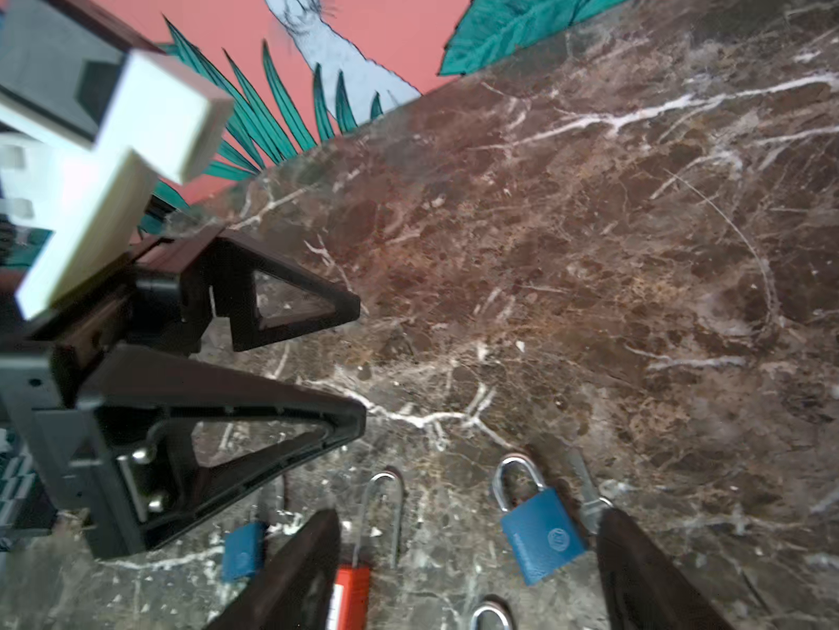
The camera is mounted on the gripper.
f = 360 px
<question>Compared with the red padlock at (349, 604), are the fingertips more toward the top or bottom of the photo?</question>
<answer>Top</answer>
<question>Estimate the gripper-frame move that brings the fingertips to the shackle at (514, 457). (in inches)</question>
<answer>Right: 1.3 inches / down: 3.2 inches / forward: 4.0 inches</answer>
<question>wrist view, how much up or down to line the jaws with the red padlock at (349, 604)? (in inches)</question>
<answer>Down: 6.4 inches</answer>
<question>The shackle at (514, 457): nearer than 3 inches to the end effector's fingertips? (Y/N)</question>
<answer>N</answer>
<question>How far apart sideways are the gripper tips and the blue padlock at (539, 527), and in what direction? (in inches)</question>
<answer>Right: 1.7 inches</answer>
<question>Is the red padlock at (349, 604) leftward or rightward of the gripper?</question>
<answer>Left</answer>
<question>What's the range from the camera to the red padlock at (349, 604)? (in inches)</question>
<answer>8.9 inches</answer>
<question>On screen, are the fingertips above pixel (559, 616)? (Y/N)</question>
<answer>Y</answer>
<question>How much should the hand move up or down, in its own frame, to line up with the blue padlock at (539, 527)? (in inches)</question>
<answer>Down: 3.8 inches</answer>
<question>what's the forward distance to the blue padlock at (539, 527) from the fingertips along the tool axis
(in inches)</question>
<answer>2.6 inches</answer>
